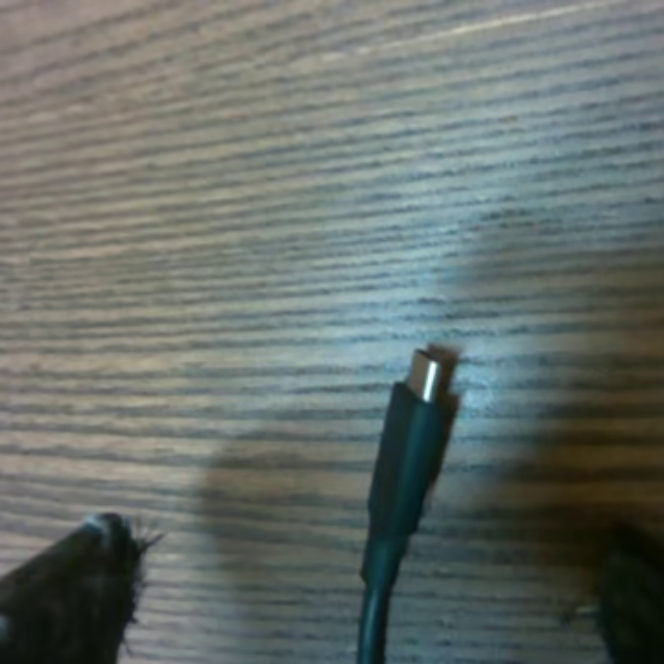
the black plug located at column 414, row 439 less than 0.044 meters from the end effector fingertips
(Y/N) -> Y
